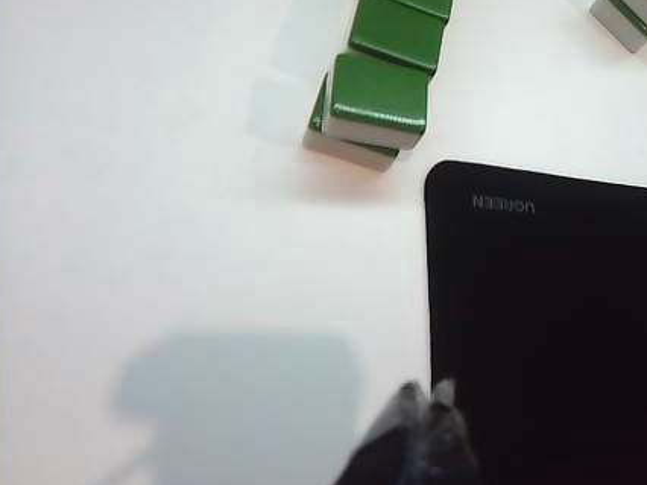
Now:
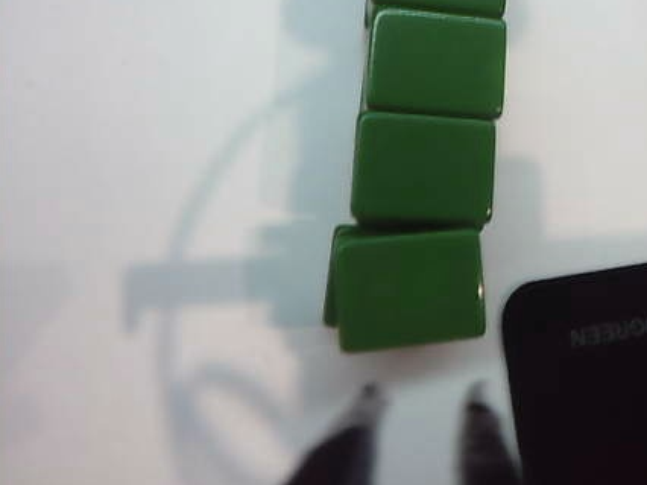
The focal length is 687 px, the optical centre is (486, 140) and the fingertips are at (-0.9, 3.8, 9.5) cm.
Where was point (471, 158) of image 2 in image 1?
[428, 35]
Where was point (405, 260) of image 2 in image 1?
[381, 74]
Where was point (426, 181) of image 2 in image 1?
[398, 37]
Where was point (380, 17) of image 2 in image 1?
out of view
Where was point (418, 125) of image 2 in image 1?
[397, 7]
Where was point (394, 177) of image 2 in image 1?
[379, 29]
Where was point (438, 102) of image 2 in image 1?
[410, 0]
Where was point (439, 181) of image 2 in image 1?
[407, 40]
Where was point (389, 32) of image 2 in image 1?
out of view
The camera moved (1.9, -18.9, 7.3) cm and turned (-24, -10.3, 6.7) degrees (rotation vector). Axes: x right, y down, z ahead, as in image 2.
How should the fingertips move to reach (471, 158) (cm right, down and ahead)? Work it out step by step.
Match in image 1: (428, 35)
Lens distortion: small
Corrected for the turn = (428, 35) rotated by (24, 10.3, -6.7) degrees = (521, -299)
Disparity in y = -299 - 158 = -457 px
Pixels from centre = -299 - 140 = -439 px
Depth = (focal length · move down - pixels from centre · move ahead) / disparity = (687 · (-18.9) - (-439) · 7.3) / (-457) = (-12984.3 - (-3204.7)) / (-457) = -9779.6 / (-457) = 21.4 cm
Right of the camera = (x - centre x) · depth / focal length = (471 - 486) · 21.4 / 687 = -0.5 cm
Down from the camera = (y - centre y) · depth / focal length = (158 - 140) · 21.4 / 687 = 0.6 cm
Offset = (right, down, depth) - fingertips = (-0.5, 0.6, 21.4) - (-0.9, 3.8, 9.5) = (0.4, -3.2, 11.9) cm
Would closing now pinch that exact spot? no
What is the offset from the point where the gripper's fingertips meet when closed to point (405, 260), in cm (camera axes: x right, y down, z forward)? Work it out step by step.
Match in image 1: (381, 74)
Lens distortion: small
Corrected for the turn = (381, 74) rotated by (24, 10.3, -6.7) degrees = (475, -238)
Disparity in y = -238 - 260 = -498 px
Pixels from centre = -238 - 140 = -378 px
Depth = (focal length · move down - pixels from centre · move ahead) / disparity = (687 · (-18.9) - (-378) · 7.3) / (-498) = (-12984.3 - (-2759.4)) / (-498) = -10224.9 / (-498) = 20.5 cm
Right of the camera = (x - centre x) · depth / focal length = (405 - 486) · 20.5 / 687 = -2.4 cm
Down from the camera = (y - centre y) · depth / focal length = (260 - 140) · 20.5 / 687 = 3.6 cm
Offset = (right, down, depth) - fingertips = (-2.4, 3.6, 20.5) - (-0.9, 3.8, 9.5) = (-1.5, -0.2, 11.0) cm
Would closing now pinch that exact spot? no
